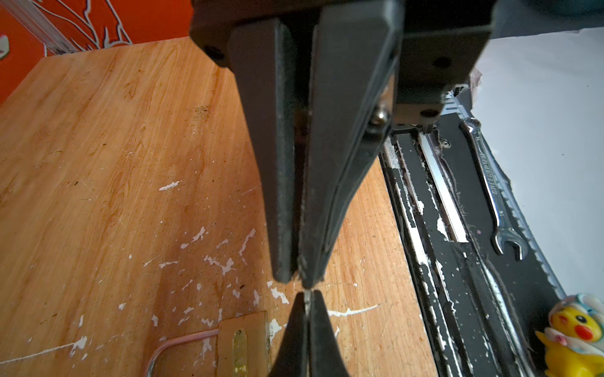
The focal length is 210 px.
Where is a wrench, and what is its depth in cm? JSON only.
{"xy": [504, 233], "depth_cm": 22.3}
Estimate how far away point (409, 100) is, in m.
0.093
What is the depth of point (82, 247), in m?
0.266
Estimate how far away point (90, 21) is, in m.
0.523
